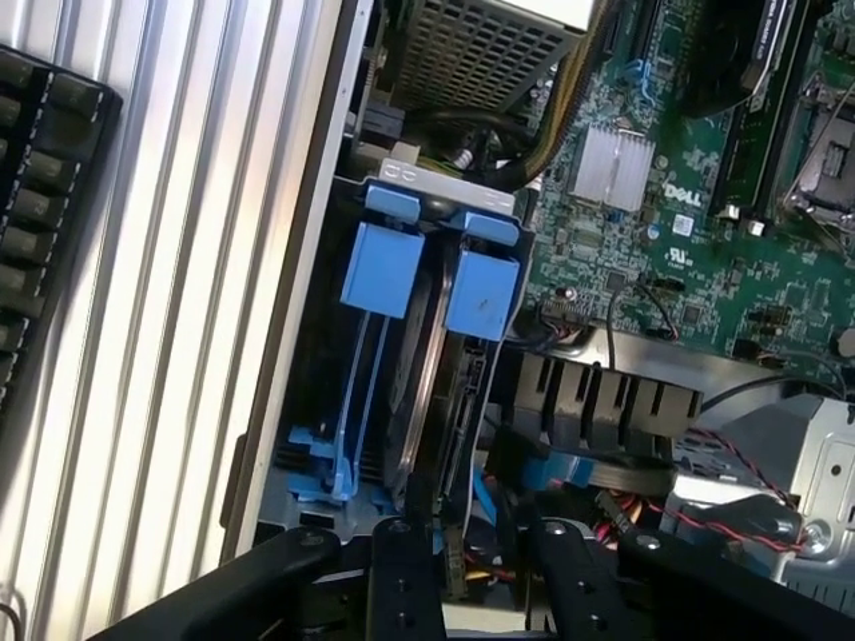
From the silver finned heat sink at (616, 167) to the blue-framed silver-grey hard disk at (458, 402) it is 205 mm.
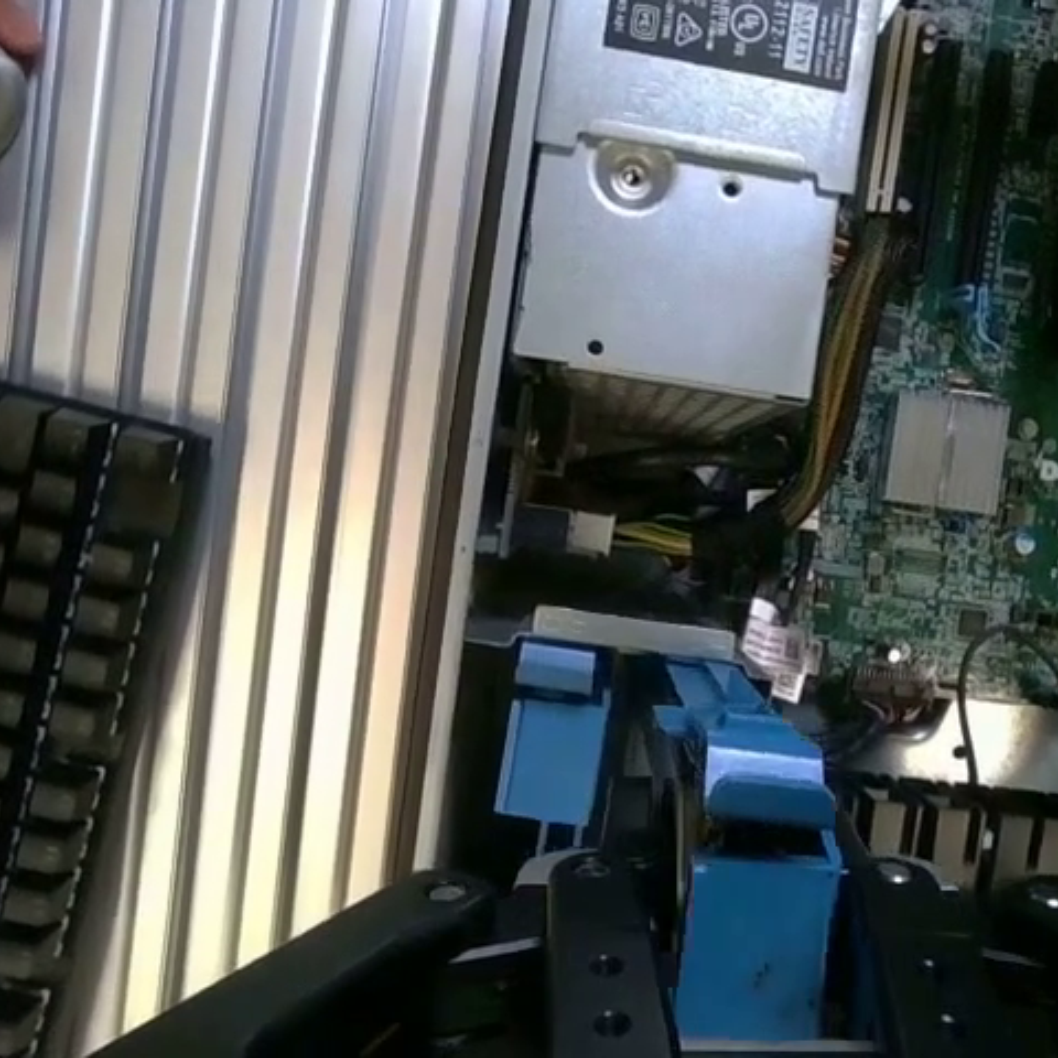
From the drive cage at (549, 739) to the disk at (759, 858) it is 83 mm.
